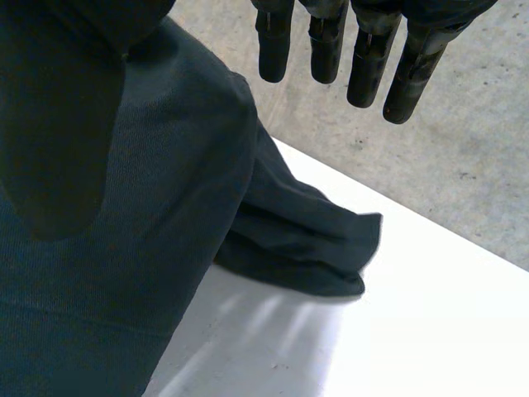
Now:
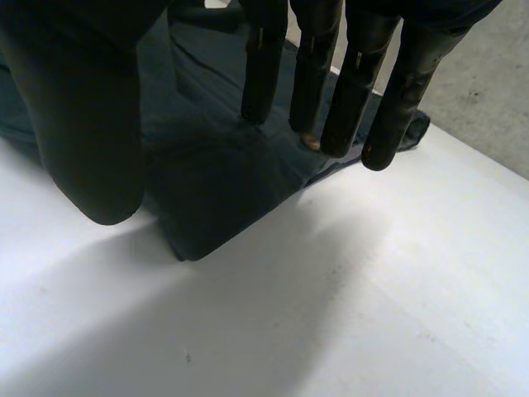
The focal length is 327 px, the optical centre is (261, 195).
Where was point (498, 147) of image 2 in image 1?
[384, 184]
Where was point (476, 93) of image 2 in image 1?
[360, 141]
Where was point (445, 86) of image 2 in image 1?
[337, 136]
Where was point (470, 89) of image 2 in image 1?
[356, 138]
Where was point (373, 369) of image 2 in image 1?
out of view
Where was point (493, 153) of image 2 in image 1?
[381, 189]
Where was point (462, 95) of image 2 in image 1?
[350, 143]
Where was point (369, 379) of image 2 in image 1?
out of view
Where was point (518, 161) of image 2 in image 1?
[400, 194]
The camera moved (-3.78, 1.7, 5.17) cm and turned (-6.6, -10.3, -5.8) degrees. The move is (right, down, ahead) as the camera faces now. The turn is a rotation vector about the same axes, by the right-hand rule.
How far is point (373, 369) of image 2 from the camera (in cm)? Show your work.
In image 1: out of view, so can't triangulate
Estimated depth ≈ 12.7 cm
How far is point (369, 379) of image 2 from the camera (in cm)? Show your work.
In image 1: out of view, so can't triangulate
Estimated depth ≈ 12.4 cm
